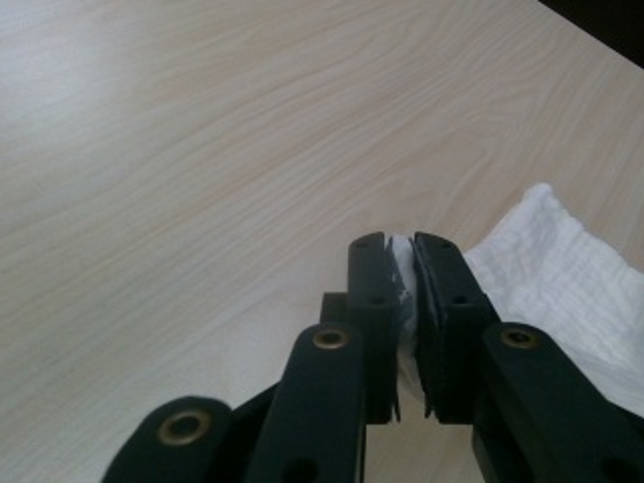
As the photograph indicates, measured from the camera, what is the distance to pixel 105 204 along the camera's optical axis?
9.29 inches

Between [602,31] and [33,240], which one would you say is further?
[602,31]

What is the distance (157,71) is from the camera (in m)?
0.299

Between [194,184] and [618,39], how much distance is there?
1.964 ft

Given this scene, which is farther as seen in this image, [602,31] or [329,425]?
[602,31]

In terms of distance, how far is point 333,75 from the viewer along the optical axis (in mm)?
339

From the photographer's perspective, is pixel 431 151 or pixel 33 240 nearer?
pixel 33 240

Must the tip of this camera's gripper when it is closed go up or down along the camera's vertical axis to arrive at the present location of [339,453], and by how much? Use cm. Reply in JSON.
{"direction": "down", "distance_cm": 1.7}

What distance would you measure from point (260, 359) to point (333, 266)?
2.55 inches

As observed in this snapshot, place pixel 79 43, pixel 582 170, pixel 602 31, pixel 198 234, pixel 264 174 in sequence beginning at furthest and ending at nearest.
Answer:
pixel 602 31 > pixel 582 170 > pixel 79 43 > pixel 264 174 > pixel 198 234

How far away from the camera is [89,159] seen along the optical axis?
0.249 meters

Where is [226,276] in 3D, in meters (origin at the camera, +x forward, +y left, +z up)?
(0.227, 0.048, -0.018)

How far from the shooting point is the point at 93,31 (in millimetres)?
306

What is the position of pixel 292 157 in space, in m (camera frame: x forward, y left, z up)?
(0.282, 0.018, 0.053)

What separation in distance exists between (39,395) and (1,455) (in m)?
0.022

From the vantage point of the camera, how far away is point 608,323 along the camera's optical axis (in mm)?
262

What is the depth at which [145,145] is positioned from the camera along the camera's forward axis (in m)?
0.263

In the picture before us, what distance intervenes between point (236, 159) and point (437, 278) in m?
0.210

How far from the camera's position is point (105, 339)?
20.0cm

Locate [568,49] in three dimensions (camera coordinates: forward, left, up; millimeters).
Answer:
(463, -275, 215)

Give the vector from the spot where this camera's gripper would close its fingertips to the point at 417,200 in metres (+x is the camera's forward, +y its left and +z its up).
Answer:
(0.173, -0.044, 0.035)

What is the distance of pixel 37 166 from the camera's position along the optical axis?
24.1cm

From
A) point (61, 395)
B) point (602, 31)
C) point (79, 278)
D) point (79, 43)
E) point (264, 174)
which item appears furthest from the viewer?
point (602, 31)

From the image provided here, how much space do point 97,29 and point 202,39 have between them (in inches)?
2.65

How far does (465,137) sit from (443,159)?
0.038m

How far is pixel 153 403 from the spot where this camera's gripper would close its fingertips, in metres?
0.132

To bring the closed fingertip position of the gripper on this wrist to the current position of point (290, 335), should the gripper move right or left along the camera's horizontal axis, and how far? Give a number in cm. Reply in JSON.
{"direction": "left", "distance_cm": 3.4}
